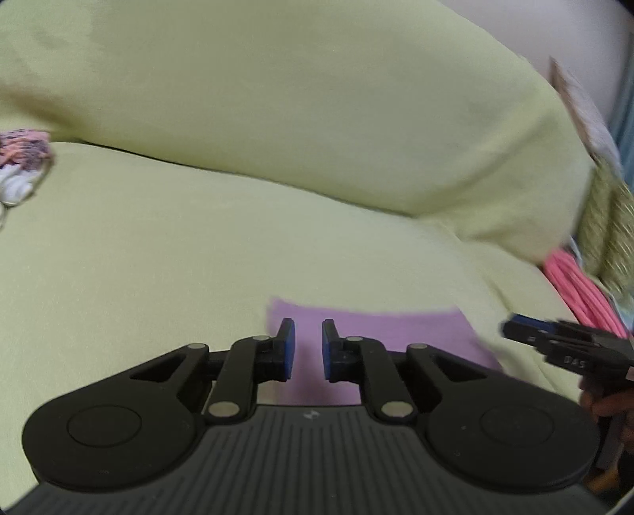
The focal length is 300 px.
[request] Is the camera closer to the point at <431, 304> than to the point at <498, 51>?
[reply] yes
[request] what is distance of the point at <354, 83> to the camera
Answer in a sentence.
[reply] The estimated depth of the point at <354, 83> from the camera is 14.6 inches.
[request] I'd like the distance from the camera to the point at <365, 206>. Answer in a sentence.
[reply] The depth of the point at <365, 206> is 20.0 inches.
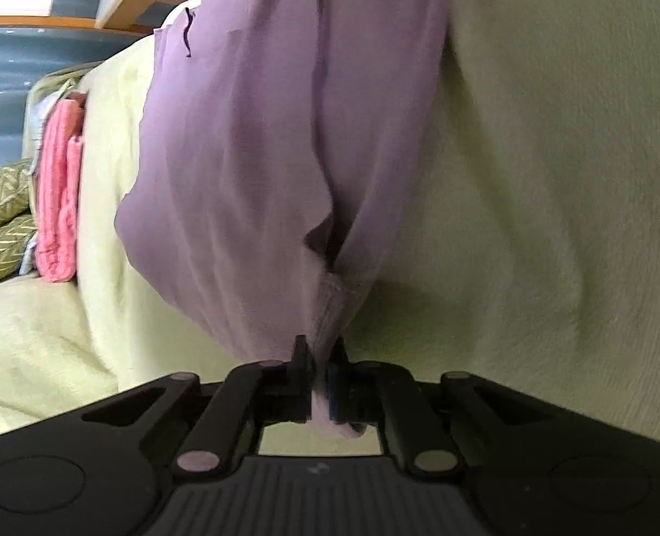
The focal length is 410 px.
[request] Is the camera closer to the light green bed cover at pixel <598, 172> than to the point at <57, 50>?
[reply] yes
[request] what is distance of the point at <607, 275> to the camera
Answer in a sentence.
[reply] The estimated depth of the point at <607, 275> from the camera is 4.2 inches.
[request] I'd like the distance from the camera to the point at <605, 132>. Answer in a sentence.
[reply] The depth of the point at <605, 132> is 4.0 inches.
